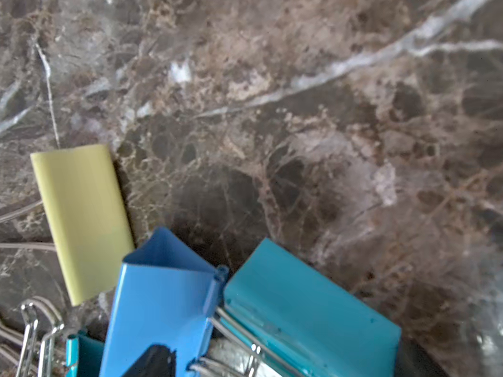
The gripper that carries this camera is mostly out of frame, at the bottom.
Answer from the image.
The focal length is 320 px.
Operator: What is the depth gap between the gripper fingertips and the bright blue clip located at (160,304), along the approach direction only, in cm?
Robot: Still 1.2 cm.
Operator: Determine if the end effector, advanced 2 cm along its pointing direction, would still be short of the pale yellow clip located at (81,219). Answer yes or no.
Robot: yes
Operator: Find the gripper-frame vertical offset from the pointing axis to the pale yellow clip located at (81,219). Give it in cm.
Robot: 2.5 cm up.
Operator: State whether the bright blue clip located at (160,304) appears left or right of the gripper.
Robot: Looks like left.
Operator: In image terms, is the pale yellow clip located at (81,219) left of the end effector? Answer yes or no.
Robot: yes
